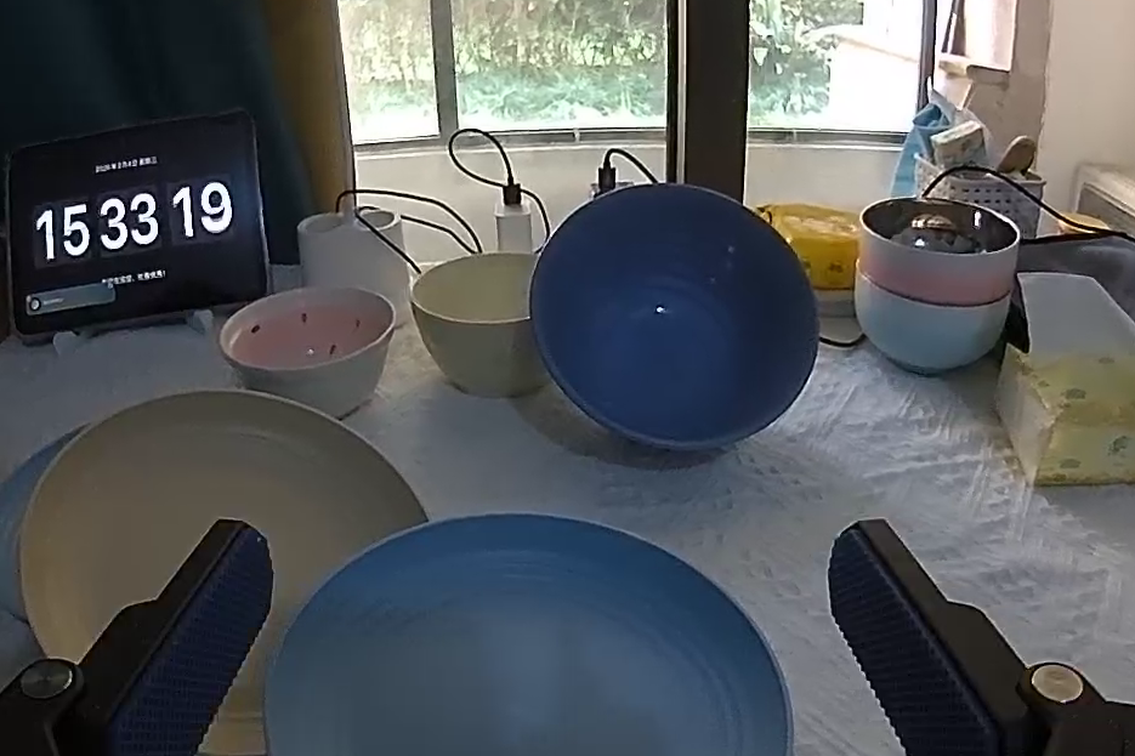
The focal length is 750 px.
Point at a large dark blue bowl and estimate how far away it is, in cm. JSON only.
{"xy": [675, 317], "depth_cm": 49.8}
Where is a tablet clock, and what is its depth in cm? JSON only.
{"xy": [135, 238], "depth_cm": 59.0}
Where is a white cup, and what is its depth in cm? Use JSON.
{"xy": [341, 250], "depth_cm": 61.4}
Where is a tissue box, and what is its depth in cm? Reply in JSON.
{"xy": [1094, 408], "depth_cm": 35.2}
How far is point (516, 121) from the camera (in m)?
2.185
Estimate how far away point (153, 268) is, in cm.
59.3
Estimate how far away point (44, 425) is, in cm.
45.6
